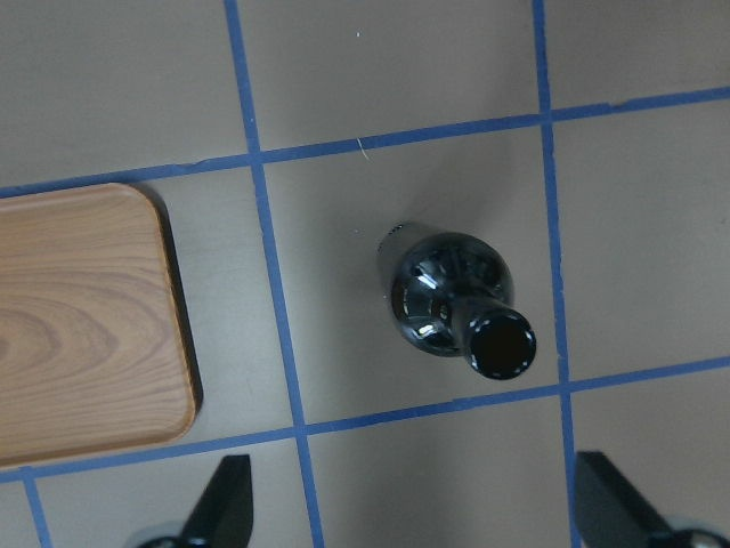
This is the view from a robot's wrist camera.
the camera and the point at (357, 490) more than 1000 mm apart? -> no
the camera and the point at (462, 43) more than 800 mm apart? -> no
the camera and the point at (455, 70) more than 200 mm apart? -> yes
